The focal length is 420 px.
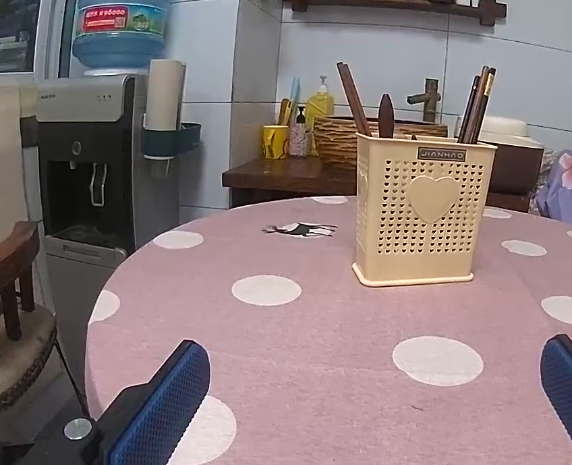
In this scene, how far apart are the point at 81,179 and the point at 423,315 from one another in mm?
914

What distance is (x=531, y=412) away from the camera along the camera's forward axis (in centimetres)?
22.0

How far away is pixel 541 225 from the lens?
0.639 m

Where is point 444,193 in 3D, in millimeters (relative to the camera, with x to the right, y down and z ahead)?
(158, -39, 391)

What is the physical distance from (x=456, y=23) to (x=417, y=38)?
0.151 m

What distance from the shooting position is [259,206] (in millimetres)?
725

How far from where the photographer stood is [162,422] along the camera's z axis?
88 mm

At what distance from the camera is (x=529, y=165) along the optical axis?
845mm

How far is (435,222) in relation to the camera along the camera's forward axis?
402 millimetres

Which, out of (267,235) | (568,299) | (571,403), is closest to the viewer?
(571,403)

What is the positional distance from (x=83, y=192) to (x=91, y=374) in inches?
32.43

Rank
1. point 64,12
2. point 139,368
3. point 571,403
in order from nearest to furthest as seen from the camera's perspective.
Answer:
point 571,403, point 139,368, point 64,12

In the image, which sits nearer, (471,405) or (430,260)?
(471,405)

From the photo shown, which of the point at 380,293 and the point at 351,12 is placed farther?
the point at 351,12

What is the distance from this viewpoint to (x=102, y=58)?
2.958 ft

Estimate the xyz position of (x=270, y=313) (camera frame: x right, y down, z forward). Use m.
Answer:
(-0.016, 0.072, 0.369)

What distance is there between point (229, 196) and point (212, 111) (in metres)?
0.238

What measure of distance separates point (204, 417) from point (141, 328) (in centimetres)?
12.6

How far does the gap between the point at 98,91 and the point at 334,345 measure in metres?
0.823

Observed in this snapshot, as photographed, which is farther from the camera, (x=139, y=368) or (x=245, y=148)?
(x=245, y=148)

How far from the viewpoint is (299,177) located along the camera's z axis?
101.9 cm

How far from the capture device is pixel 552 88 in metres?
1.159

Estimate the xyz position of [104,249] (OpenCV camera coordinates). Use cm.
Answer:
(-45.5, 4.3, 96.0)
